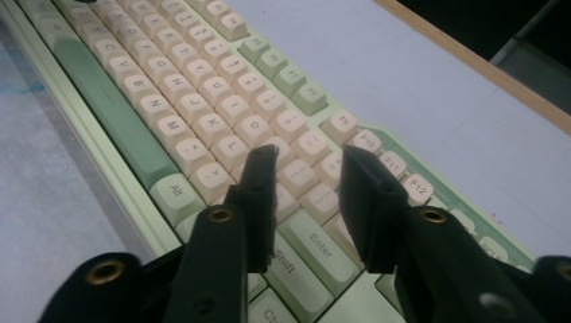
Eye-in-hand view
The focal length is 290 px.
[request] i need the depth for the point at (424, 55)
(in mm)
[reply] 333
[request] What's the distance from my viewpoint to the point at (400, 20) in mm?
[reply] 374
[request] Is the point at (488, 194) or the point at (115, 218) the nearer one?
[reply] point at (115, 218)
